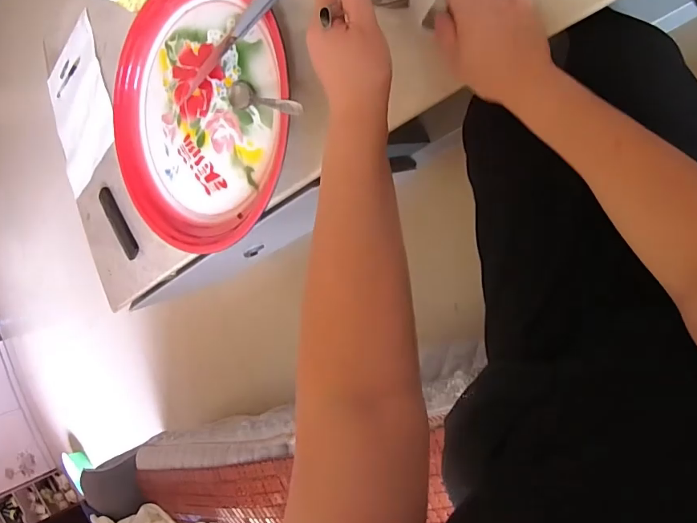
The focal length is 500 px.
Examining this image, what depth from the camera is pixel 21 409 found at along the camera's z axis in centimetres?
361.8

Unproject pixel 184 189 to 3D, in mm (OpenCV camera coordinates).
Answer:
(-245, -102, 702)

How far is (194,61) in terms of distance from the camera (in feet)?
2.042

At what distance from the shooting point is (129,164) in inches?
28.15

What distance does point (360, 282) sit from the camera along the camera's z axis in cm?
32.3

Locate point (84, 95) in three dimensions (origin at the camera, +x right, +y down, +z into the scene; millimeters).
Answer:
(-527, -310, 832)

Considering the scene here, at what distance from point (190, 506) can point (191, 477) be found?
9.8cm

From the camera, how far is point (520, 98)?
34.6 cm

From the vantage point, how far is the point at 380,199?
343mm

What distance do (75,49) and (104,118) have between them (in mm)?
204

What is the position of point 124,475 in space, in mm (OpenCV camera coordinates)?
(-669, 637, 1254)

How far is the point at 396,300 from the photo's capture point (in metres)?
0.335

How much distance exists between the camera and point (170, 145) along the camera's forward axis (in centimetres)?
69.7

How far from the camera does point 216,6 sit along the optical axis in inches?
23.40
